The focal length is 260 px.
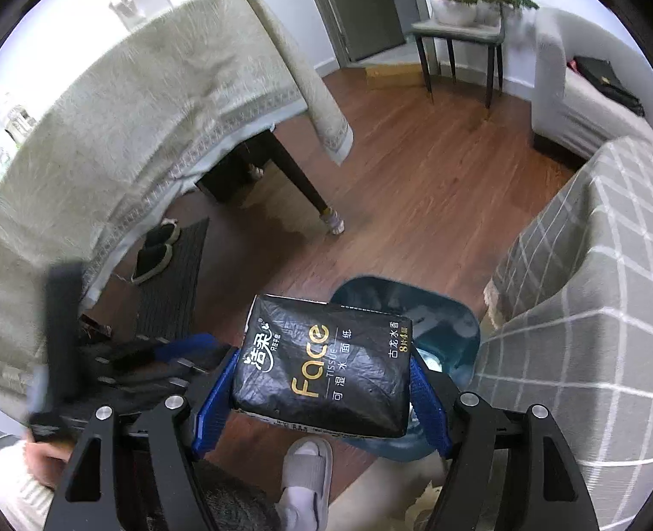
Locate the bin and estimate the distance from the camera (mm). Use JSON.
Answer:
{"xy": [443, 306], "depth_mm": 348}

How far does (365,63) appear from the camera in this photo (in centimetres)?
166.7

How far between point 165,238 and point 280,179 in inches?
23.48

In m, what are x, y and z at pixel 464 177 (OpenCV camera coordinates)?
(0.476, -0.309, 0.787)

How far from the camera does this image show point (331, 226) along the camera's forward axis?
793mm

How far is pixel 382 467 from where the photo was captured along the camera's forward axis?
443mm

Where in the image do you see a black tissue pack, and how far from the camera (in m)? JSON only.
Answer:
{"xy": [321, 362], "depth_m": 0.099}

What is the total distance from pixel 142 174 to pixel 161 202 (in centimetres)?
6.0

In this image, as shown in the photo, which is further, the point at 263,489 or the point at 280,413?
the point at 263,489

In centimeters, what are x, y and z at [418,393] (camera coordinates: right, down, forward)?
(3.6, 4.9, 8.8)

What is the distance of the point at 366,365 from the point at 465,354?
0.336 metres

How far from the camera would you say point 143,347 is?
0.597 feet

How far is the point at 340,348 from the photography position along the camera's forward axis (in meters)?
0.102

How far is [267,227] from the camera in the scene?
924 mm

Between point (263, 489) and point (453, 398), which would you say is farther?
point (263, 489)

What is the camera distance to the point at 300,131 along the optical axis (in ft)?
4.068

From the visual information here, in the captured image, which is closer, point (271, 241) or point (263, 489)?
point (263, 489)

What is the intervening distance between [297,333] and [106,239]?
418mm

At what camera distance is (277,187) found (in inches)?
40.62
